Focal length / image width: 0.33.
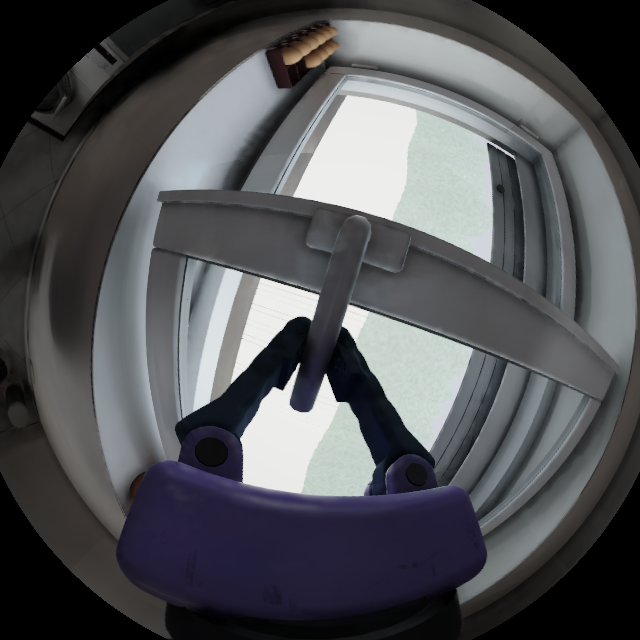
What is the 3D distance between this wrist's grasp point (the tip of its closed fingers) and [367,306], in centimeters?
4.9

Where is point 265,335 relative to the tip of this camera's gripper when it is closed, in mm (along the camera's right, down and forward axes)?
(-845, 228, 3102)

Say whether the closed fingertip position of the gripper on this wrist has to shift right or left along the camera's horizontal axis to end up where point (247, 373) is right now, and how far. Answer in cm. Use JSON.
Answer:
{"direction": "left", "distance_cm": 2.7}

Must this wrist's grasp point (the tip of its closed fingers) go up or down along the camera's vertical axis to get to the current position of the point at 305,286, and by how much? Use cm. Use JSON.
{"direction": "up", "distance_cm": 3.8}

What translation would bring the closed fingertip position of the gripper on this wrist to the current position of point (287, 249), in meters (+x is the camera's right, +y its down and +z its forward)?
(-0.023, -0.067, 0.021)

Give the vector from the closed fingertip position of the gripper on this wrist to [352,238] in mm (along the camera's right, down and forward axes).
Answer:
(18, -51, -40)

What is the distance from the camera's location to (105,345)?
0.167 metres

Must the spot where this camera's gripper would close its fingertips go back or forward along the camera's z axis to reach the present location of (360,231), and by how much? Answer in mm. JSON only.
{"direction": "back", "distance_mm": 39}

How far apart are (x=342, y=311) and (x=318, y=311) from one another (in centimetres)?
1.2

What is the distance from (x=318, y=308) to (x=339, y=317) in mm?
11

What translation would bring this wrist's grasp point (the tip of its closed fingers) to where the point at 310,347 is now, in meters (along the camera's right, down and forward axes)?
(-0.003, 0.002, -0.024)

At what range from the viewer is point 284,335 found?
11.1 centimetres

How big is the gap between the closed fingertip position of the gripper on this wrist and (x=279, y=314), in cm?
314.3

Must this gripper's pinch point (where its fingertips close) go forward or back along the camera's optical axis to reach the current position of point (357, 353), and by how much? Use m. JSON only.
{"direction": "back", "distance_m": 0.019}

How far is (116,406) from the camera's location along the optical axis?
18.9 centimetres

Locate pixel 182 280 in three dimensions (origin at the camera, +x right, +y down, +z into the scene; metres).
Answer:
(-0.145, -0.042, 0.190)

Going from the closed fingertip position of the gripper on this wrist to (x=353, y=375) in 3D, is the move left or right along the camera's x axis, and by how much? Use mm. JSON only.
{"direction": "right", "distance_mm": 18}

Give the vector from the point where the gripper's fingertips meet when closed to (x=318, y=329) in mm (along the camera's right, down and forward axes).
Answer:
(1, -8, -28)

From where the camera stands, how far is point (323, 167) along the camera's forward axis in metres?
3.187

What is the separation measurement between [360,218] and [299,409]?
11.2cm
